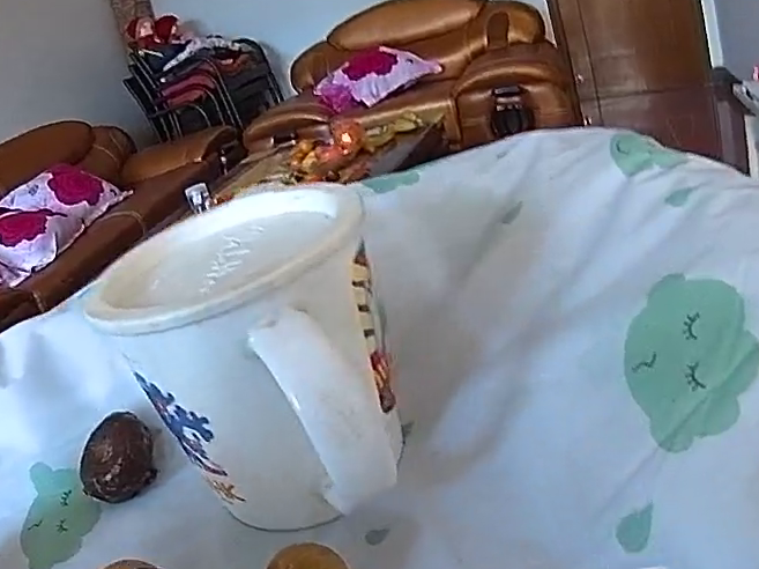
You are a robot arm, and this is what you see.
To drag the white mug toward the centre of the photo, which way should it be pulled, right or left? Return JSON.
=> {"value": "right"}
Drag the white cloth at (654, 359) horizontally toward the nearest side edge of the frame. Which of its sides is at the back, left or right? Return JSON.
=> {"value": "left"}
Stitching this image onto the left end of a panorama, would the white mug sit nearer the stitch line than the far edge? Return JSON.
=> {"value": "no"}
